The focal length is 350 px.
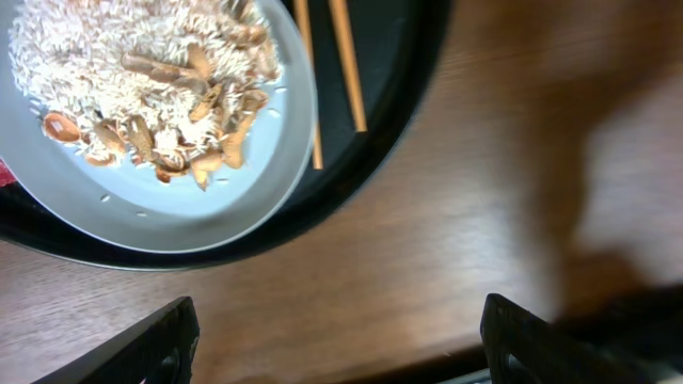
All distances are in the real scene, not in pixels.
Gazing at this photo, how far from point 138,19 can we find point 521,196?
0.29 m

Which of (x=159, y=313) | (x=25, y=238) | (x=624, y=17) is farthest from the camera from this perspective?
(x=624, y=17)

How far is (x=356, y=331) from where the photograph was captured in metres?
0.29

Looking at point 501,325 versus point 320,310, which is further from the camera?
point 320,310

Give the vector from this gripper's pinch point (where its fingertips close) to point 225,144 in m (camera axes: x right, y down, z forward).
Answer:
(-0.072, -0.064, 0.119)

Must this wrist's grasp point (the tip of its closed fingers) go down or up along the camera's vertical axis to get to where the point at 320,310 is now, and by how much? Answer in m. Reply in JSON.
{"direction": "down", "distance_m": 0.063}

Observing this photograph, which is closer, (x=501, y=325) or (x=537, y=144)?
(x=501, y=325)

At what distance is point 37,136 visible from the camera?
214 millimetres

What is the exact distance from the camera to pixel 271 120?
8.93 inches

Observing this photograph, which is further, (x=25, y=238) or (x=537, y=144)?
(x=537, y=144)

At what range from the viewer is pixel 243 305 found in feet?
0.90

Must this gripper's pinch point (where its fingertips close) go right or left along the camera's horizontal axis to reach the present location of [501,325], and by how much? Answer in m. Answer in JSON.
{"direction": "right", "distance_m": 0.040}

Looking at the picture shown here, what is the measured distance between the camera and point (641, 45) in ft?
0.83

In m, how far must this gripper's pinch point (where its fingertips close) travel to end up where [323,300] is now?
0.19

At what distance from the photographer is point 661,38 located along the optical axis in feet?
0.83

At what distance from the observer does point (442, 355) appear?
31.5 centimetres

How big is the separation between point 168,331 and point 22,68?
0.22 metres

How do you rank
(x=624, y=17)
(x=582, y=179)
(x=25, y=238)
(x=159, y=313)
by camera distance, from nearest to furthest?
(x=159, y=313), (x=25, y=238), (x=624, y=17), (x=582, y=179)

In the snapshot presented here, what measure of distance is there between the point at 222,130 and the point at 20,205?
0.485 feet

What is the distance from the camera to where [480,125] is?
0.26 metres

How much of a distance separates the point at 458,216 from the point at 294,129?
146 mm

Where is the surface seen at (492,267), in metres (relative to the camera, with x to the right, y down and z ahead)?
(0.127, 0.064, 0.294)

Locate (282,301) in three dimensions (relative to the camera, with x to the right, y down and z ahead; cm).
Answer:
(-4.9, 8.7, 27.6)

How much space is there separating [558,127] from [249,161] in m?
0.23

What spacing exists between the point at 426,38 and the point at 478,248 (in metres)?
0.17

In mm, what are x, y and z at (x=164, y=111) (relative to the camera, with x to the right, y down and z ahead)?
(-104, -47, 201)

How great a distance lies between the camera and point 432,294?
0.29m
